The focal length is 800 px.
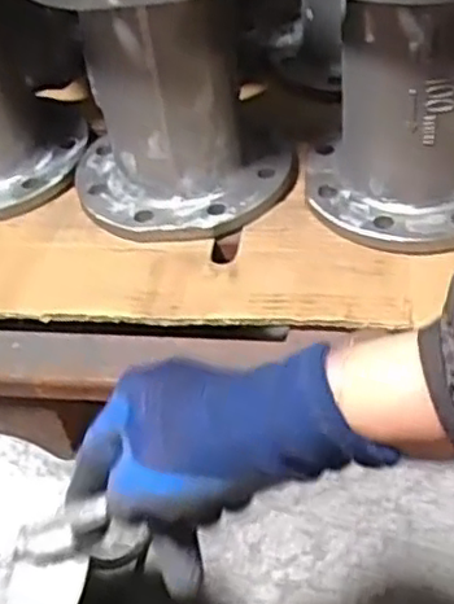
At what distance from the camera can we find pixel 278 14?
3.219 feet

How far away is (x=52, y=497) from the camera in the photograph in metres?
0.460

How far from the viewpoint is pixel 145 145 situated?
0.716 m

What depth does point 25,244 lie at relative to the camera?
2.473 feet

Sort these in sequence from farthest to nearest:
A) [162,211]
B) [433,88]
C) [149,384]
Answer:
[162,211]
[433,88]
[149,384]

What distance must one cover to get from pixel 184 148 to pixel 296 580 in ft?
1.242

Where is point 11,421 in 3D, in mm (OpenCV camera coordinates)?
(-189, 105, 721)

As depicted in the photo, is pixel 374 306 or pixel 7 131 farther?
pixel 7 131

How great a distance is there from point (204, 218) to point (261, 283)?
93mm

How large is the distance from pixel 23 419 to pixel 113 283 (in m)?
0.144

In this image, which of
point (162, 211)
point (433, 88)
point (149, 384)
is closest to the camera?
point (149, 384)

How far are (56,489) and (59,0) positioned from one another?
34.4 cm

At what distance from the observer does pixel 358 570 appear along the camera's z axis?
2.151 feet

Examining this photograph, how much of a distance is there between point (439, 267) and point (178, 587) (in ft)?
1.264

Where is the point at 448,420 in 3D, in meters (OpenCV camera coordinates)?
(0.085, 0.046, 0.309)

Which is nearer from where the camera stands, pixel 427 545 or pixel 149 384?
pixel 149 384

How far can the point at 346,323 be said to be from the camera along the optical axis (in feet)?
2.118

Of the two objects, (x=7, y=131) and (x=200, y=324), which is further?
(x=7, y=131)

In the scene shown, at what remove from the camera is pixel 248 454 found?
32.8 centimetres

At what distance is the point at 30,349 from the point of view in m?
0.679

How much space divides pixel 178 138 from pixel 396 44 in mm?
209

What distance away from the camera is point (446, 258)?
2.241ft

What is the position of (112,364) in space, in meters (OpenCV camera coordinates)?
(-0.093, 0.051, 0.661)
